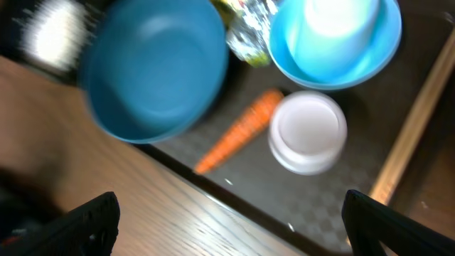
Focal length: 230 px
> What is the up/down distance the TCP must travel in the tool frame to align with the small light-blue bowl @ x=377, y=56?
up: 4.2 centimetres
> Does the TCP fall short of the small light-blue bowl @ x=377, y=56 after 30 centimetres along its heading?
no
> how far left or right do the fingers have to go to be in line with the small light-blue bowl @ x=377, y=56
right: 14.2 centimetres
